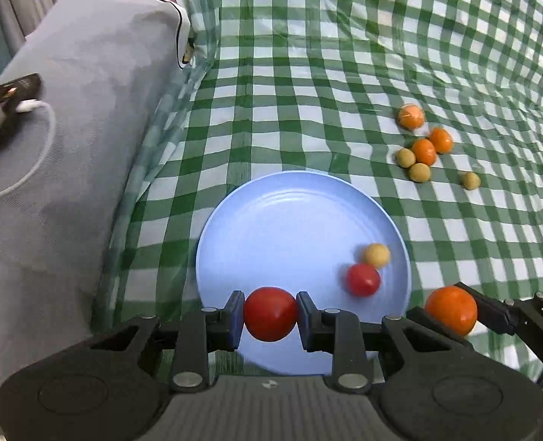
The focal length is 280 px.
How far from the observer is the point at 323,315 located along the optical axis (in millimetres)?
103

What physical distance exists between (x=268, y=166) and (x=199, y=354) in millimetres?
249

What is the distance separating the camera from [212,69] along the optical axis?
16.27 inches

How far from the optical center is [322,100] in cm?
37.8

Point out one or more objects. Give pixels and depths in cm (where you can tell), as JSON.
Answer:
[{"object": "grey cushion", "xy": [72, 148], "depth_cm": 17.7}, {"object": "blue plate", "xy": [279, 219], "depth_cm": 27.7}, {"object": "small yellow-tan fruit", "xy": [376, 255], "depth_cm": 25.0}, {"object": "phone", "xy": [4, 99]}, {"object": "red tomato", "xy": [270, 313], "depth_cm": 12.9}]

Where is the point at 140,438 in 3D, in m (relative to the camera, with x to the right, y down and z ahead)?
(-0.025, 0.040, 0.036)

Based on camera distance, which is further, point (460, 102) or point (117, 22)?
point (460, 102)

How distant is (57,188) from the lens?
0.162 meters

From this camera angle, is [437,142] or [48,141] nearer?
[48,141]

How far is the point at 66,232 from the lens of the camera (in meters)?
0.172

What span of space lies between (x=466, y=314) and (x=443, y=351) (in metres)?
0.098

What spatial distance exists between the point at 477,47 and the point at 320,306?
0.656 meters

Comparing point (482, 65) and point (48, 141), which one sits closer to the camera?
point (48, 141)

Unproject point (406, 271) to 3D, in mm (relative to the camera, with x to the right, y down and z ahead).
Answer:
(128, 47, 241)

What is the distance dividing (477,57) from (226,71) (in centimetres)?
56.0

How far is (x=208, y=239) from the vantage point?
0.809 feet

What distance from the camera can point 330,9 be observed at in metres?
0.401

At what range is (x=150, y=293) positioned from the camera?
0.225 m
